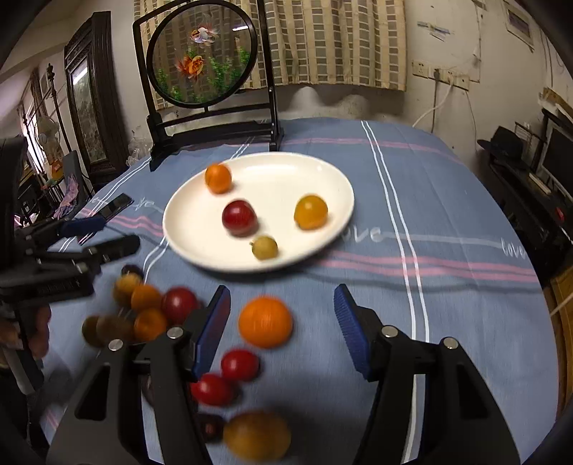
How far is the small olive-yellow fruit at [265, 247] from where the picture was taken? Answer: 20.6 cm.
How far is the red plum from where the picture was taken? Answer: 24.0 cm.
How far is the yellow-orange fruit at [310, 211] from where the picture was taken? Answer: 24.5 cm.
How far is the black stand from where the picture was taken? Answer: 38.8 cm.
How far is the white plate from where the picture was taken? Answer: 32.7 cm.
How far is the black phone from where the picture was taken? Answer: 37.3 cm.
camera to the loose tangerine distance pls Answer: 15.4 cm.
